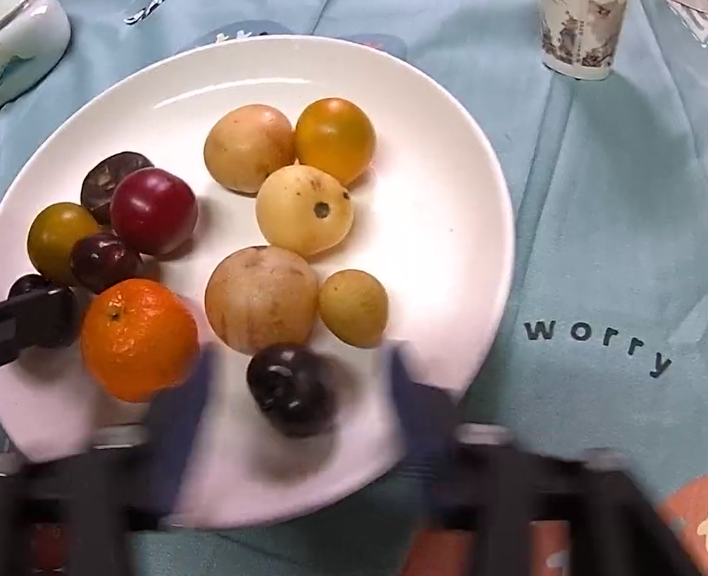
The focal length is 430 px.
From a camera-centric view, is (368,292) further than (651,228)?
No

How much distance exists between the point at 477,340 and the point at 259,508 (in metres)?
0.09

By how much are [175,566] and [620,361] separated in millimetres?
194

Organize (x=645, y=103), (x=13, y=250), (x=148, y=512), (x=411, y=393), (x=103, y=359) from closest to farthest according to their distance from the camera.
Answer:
(x=148, y=512) < (x=411, y=393) < (x=103, y=359) < (x=13, y=250) < (x=645, y=103)

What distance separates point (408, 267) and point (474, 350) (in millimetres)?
55

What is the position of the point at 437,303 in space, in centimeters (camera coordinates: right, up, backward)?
(3.2, -0.6, -16.4)

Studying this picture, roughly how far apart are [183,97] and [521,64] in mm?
218

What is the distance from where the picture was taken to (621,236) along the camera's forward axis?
0.596 ft

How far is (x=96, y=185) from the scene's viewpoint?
0.608ft

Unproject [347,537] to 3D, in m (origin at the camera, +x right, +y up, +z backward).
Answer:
(0.000, -0.090, -0.137)

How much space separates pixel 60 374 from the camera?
16.0 cm

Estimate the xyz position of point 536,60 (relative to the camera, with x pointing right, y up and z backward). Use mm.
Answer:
(127, 146, -242)

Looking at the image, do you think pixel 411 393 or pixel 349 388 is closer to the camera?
pixel 411 393

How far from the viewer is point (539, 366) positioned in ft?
0.53

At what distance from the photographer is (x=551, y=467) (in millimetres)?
79

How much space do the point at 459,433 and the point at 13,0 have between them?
0.45 metres

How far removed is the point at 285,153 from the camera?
0.611 feet

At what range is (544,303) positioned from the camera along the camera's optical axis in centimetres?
17.3

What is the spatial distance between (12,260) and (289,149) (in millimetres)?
158

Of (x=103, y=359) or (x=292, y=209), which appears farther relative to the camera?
(x=292, y=209)

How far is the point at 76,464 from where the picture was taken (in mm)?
65

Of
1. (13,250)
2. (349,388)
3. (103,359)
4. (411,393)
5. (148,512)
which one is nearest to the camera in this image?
(148,512)

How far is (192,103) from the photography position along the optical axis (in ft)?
0.74
